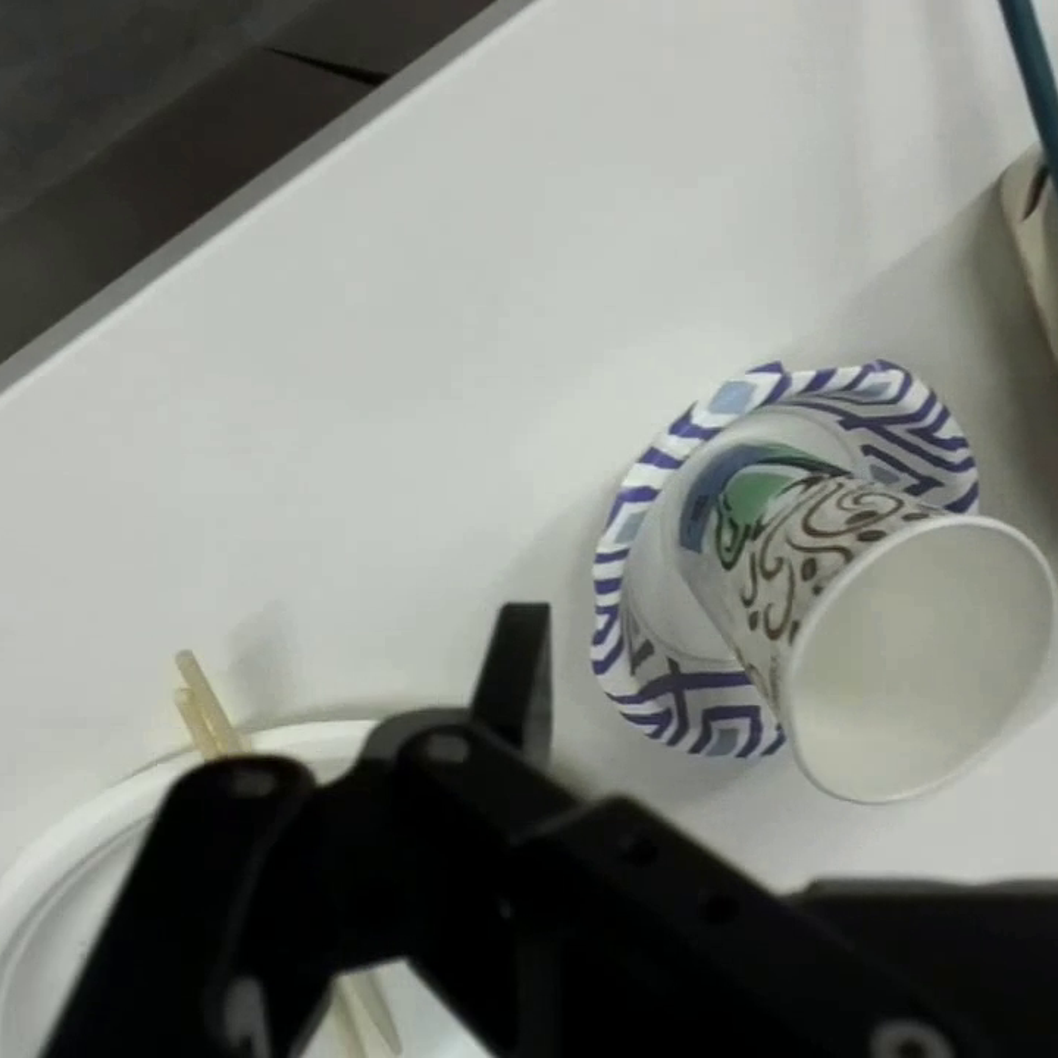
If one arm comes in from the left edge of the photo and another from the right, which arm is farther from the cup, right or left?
left
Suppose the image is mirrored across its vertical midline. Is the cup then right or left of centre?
left
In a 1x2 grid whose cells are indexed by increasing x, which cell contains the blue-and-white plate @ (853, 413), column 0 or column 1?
column 1
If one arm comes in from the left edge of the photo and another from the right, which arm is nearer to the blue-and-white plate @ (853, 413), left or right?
right
